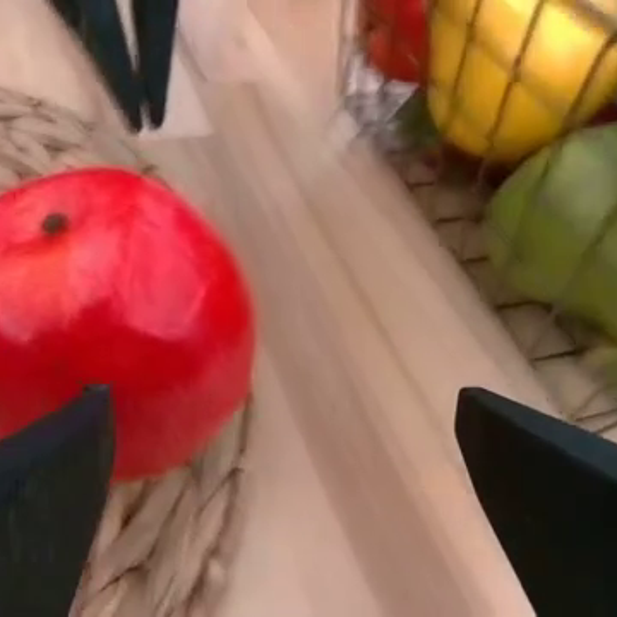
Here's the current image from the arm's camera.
[request] Measure the sideways offset of the green pear @ (590, 213) from the jaws. In millimeters, please. Answer in a sentence.
[reply] It's 109 mm right.
[request] How far is the green pear @ (590, 213) displaced vertically from the end effector's aim, in the end effector frame in millimeters? Answer in a sentence.
[reply] Go 20 mm up.
